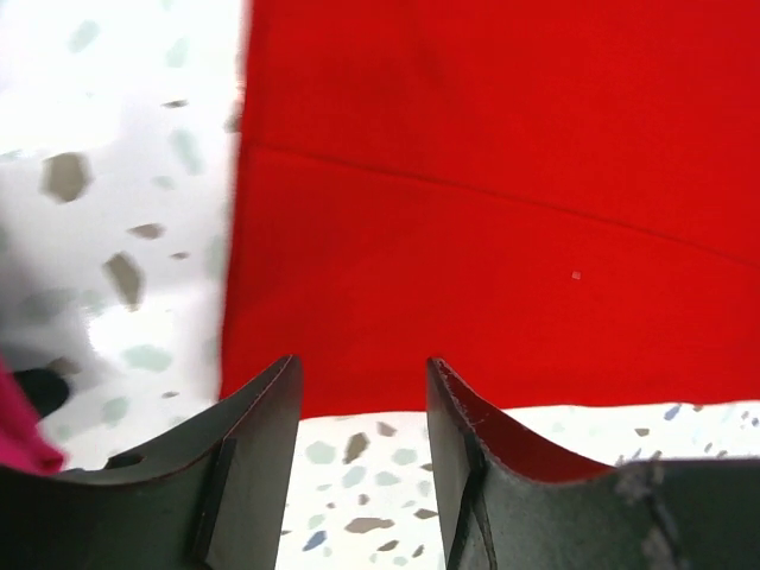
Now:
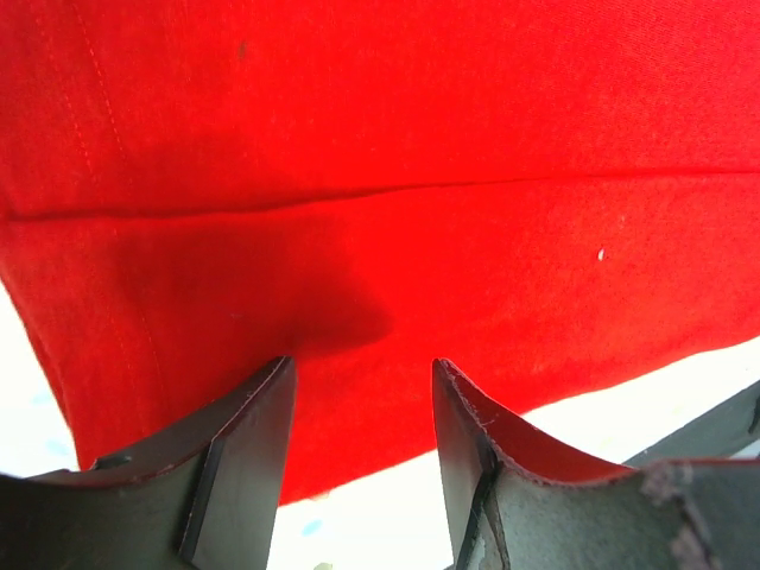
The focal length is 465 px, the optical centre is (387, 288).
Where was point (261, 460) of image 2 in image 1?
on the gripper
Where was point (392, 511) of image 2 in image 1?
out of view
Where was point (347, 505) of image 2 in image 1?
out of view
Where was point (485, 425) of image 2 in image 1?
on the gripper
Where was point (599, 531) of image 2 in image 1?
on the gripper
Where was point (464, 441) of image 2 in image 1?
on the gripper
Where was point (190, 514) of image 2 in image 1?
on the gripper
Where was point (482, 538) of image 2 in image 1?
on the gripper
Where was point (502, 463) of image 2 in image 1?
on the gripper
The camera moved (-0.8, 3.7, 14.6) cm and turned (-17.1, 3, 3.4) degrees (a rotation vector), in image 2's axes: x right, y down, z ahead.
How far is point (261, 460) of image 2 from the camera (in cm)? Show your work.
In image 1: it moves with the camera, so can't triangulate
Depth ≈ 10.4 cm
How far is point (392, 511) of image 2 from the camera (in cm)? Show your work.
In image 1: out of view, so can't triangulate
Depth ≈ 24.9 cm
